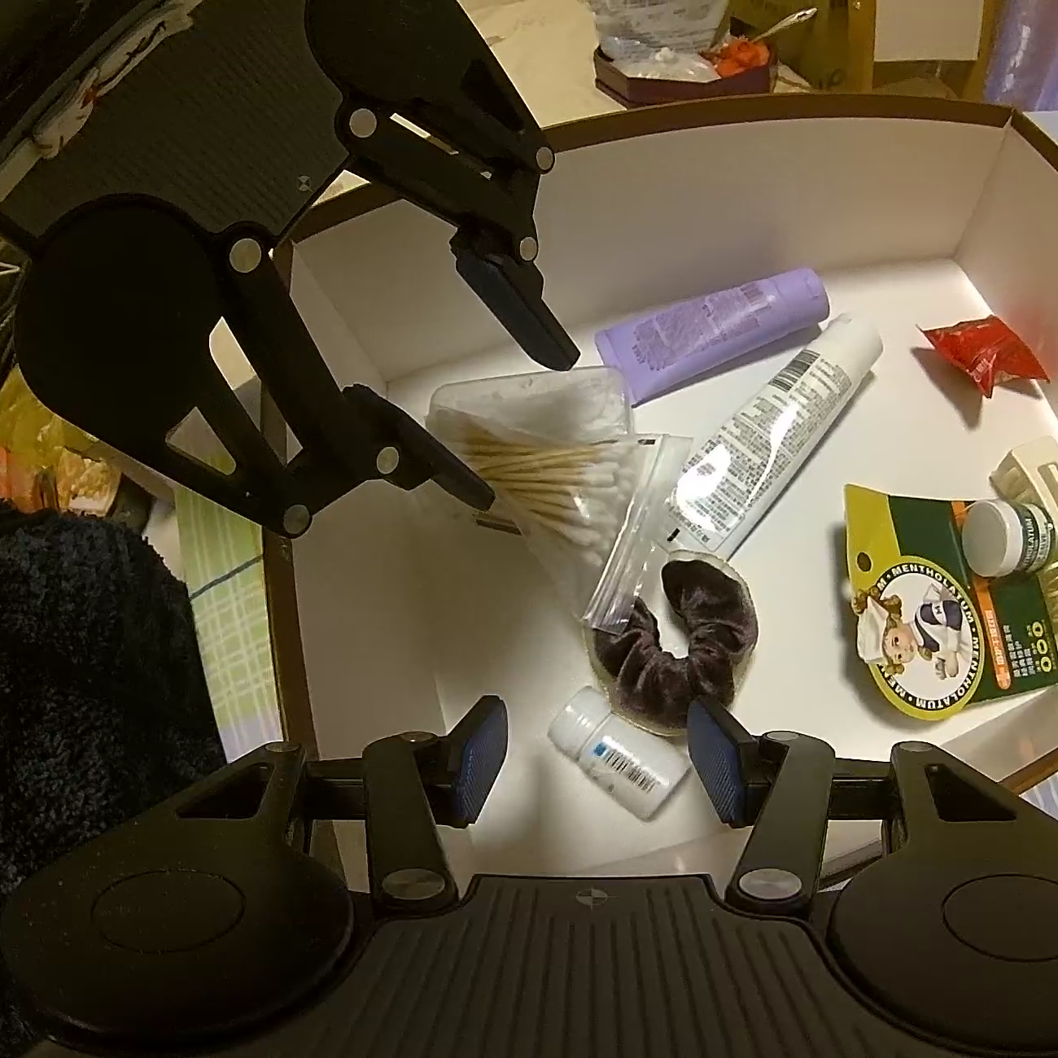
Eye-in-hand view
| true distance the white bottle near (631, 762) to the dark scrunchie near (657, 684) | 3.0 cm |
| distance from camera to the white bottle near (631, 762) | 20.0 cm |
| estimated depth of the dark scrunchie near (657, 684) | 19.4 cm |
